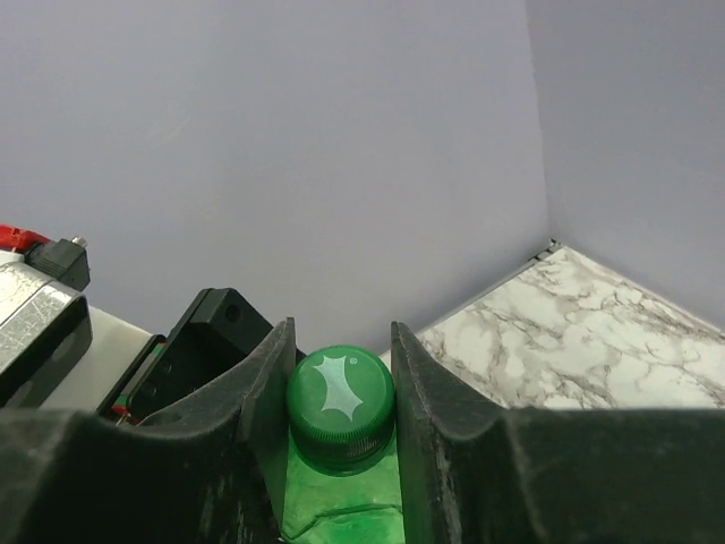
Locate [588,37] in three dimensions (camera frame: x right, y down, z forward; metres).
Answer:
(0.306, -0.326, 0.603)

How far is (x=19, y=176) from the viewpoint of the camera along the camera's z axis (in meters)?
0.486

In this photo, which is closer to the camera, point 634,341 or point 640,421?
point 640,421

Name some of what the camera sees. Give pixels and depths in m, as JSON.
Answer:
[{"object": "green cap", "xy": [340, 392], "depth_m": 0.115}]

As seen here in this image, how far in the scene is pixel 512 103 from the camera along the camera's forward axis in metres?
0.726

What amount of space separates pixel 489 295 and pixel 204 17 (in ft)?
2.107

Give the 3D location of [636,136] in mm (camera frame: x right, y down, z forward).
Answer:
(383, -196, 622)

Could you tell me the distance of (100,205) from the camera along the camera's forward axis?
0.534m

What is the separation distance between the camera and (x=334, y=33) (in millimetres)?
557

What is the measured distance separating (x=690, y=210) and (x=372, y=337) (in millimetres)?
537

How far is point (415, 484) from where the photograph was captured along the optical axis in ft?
0.284

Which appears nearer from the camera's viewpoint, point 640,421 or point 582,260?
point 640,421

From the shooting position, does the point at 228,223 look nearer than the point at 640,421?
No

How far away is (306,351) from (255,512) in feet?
2.325

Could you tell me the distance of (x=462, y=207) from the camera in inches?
30.97

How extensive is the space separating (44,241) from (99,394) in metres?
0.059

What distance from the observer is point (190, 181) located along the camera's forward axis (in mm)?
567

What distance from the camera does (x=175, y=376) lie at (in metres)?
0.172
